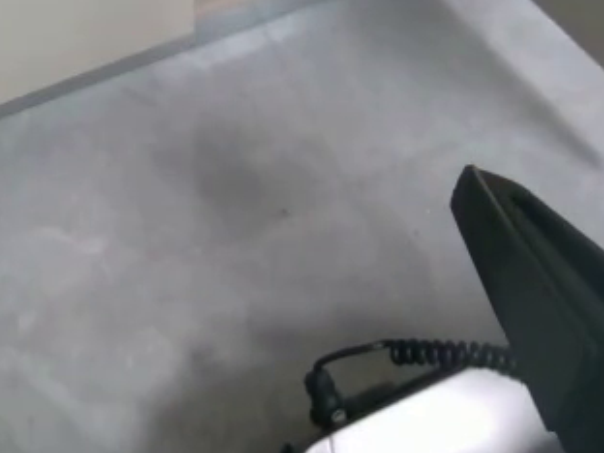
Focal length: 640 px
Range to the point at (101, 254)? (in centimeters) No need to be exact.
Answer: 72 cm, roughly.
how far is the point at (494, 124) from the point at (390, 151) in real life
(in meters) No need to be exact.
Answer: Estimated: 0.14 m.
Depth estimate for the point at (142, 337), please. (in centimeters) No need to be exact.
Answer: Roughly 71 cm from the viewpoint.
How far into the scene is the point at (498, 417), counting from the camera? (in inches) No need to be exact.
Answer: It's about 20 in away.
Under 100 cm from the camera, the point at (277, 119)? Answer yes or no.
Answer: Yes
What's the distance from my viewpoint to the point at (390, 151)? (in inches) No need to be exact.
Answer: It's about 32 in away.
